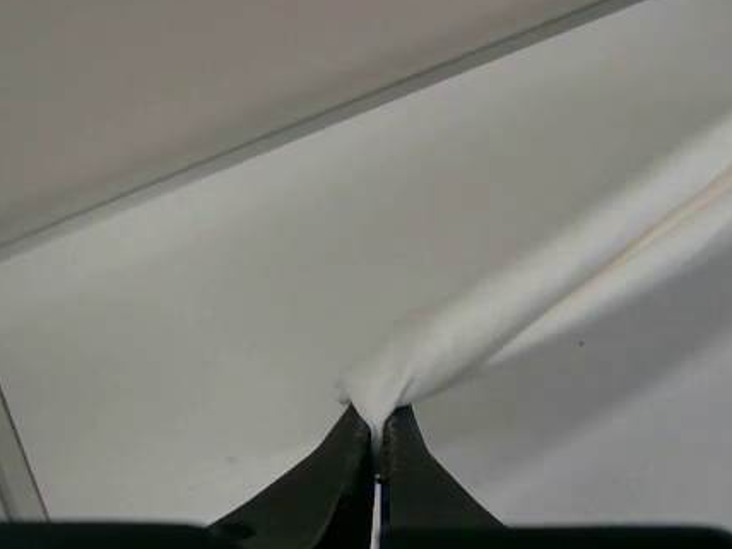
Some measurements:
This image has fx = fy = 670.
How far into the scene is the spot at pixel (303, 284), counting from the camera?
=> 26.3 in
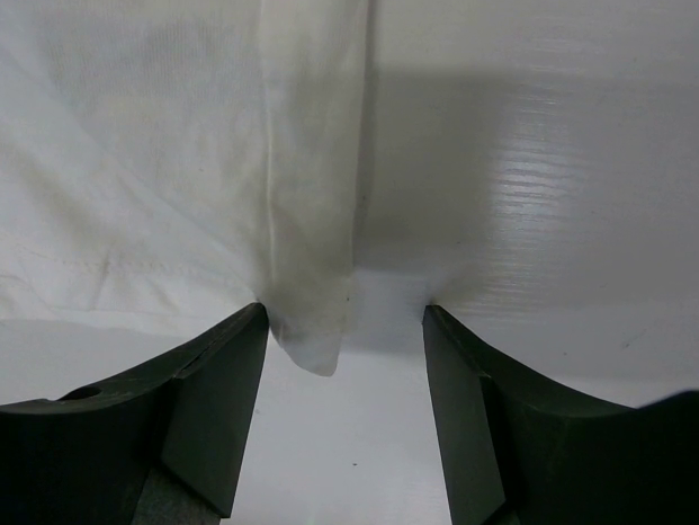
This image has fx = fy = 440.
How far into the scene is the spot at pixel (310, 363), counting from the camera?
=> 6.8 in
